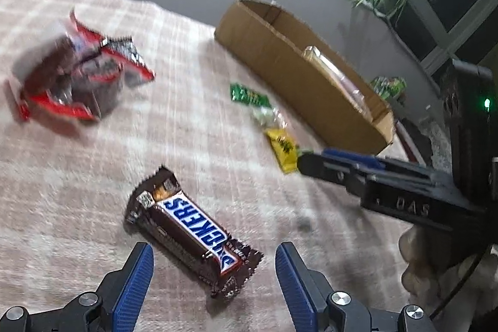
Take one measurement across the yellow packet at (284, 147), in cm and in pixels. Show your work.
True span ≈ 4.5 cm
Edges: (276, 128), (295, 170)
Span in pixels = √((295 - 276)² + (170 - 128)²) = 46 px
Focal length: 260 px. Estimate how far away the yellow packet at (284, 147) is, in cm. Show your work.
Distance from the camera = focal length · true span / span in pixels = 260 · 4.5 / 46 = 25.4 cm
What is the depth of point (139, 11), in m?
0.266
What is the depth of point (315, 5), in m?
0.625
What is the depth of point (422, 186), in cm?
11.6
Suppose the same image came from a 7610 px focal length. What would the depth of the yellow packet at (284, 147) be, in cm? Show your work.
Distance from the camera = focal length · true span / span in pixels = 7610 · 4.5 / 46 = 744.5 cm
